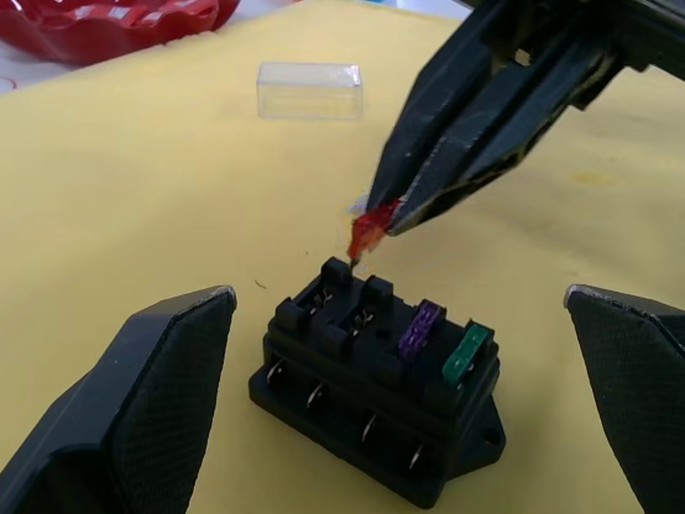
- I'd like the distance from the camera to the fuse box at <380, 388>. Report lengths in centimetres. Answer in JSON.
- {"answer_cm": 12.9}
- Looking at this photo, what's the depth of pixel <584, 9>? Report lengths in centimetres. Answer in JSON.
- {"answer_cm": 12.5}
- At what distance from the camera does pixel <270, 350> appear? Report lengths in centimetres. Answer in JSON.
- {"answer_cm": 14.7}
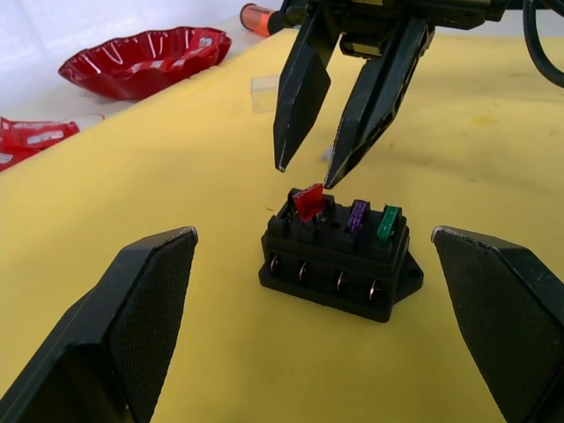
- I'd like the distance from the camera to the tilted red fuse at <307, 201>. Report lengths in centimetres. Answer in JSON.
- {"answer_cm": 16.4}
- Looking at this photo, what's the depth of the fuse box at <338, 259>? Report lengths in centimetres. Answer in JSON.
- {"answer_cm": 15.2}
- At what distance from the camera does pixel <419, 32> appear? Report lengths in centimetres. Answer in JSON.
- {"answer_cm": 13.9}
